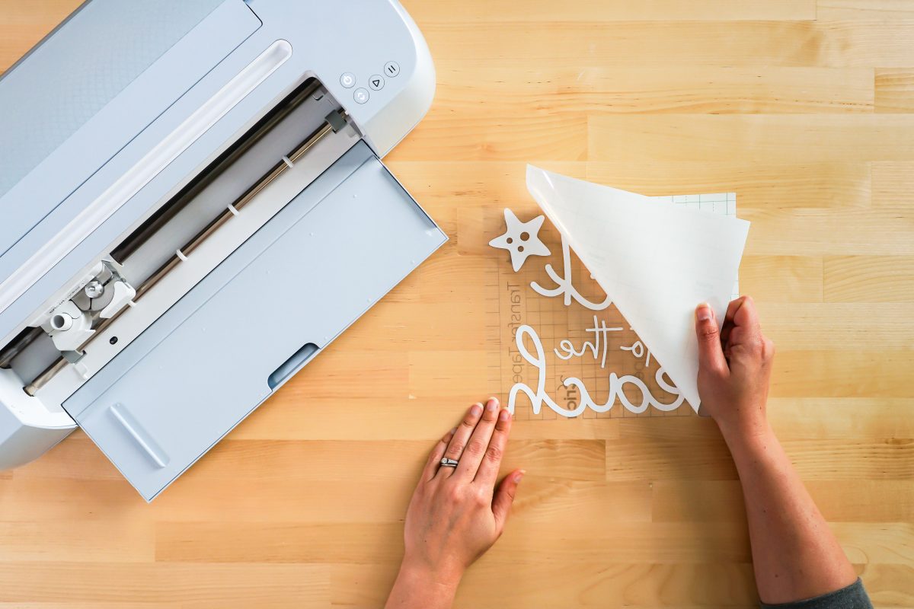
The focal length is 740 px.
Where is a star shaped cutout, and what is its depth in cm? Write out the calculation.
Position in the image: (521, 239)
Edges: (506, 207), (525, 260)
Size in pixels = √((525 − 506)² + (260 − 207)²) = 56 px
True size ≈ 5.9 cm
Depth = focal length × true size ÷ size in pixels = 740 × 5.9 ÷ 56 = 78.0 cm
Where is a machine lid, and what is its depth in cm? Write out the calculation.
Position in the image: (256, 320)
Edges: (105, 452), (401, 189)
Size in pixels = √((401 − 105)² + (452 − 189)²) = 396 px
True size ≈ 38.7 cm
Depth = focal length × true size ÷ size in pixels = 740 × 38.7 ÷ 396 = 72.3 cm
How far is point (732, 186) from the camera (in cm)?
77.9
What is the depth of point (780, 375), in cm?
78.1
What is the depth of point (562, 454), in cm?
78.0
